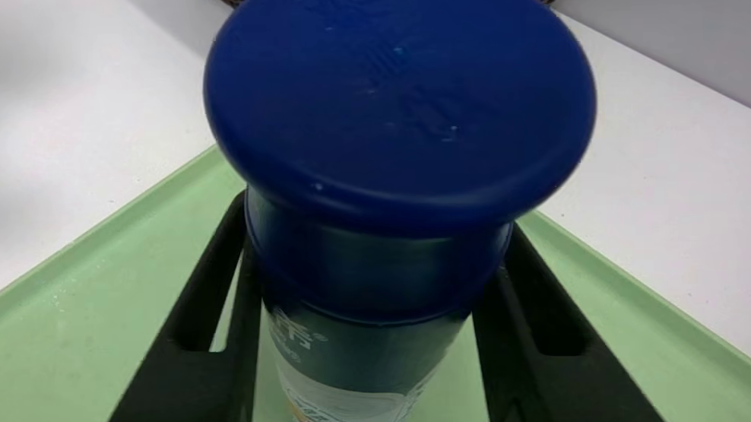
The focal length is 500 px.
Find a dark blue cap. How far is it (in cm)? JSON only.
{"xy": [402, 98], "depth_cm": 7.1}
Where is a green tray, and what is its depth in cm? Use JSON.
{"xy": [24, 372], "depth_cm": 22.1}
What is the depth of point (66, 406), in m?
0.212
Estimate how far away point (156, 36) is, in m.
0.346
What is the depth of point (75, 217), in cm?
26.7
